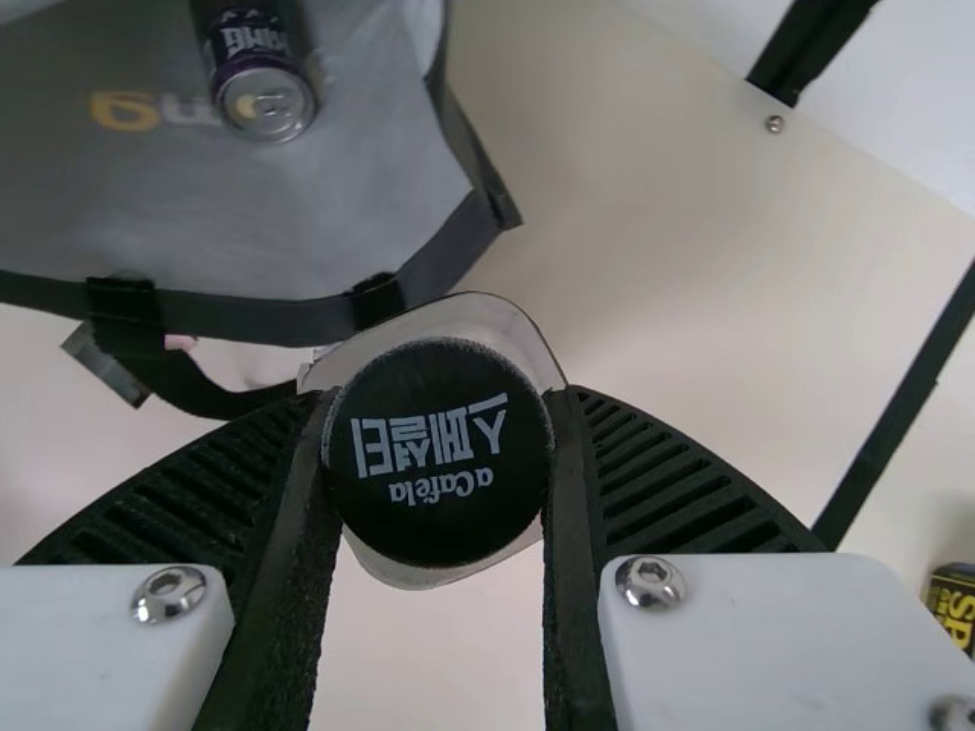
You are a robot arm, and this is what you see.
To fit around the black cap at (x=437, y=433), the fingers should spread 3.6 centimeters.
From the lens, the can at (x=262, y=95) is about 34.2 centimeters away.
